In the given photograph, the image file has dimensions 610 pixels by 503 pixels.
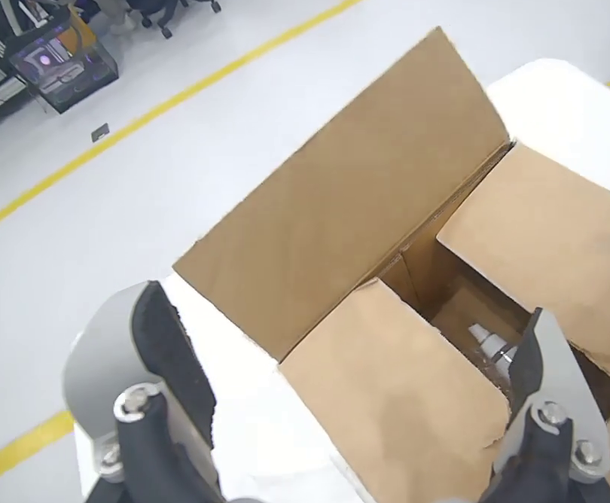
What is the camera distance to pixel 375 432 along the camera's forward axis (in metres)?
0.254

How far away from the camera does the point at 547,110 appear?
21.70 inches

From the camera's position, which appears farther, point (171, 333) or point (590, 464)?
point (171, 333)

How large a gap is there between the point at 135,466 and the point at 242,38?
2627 mm

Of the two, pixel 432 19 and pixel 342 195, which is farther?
pixel 432 19

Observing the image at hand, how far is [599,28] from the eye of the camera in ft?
4.738

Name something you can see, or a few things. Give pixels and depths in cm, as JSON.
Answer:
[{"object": "small white-capped bottle", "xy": [489, 343], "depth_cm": 39.5}]

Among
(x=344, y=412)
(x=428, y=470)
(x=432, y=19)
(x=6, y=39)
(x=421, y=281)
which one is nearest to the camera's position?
(x=428, y=470)

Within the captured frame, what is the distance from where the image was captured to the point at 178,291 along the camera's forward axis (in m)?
0.617

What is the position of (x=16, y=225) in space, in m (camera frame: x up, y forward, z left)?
(0.136, 2.068, 1.533)

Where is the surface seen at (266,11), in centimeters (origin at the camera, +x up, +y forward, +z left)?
(148.6, 240.4, 23.2)

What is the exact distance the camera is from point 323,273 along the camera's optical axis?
0.316 meters

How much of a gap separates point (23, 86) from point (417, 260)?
3.343m

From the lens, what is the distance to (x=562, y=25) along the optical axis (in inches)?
60.08

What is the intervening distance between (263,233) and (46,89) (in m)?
2.828

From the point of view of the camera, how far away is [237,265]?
30.1 cm

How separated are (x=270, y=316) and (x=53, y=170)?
7.938ft

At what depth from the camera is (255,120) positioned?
6.103ft
